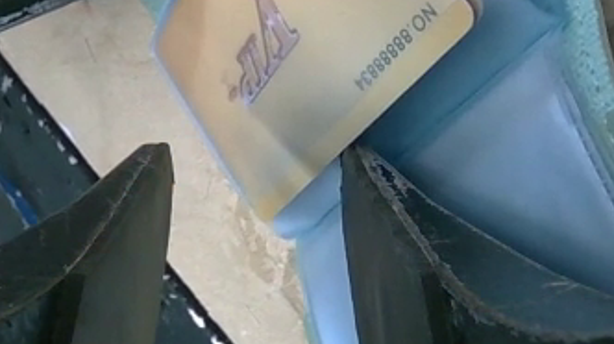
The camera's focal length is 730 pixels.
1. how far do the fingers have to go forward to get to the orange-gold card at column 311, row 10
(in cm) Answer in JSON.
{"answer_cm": 1.5}
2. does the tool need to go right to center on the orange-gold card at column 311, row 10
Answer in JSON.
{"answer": true}
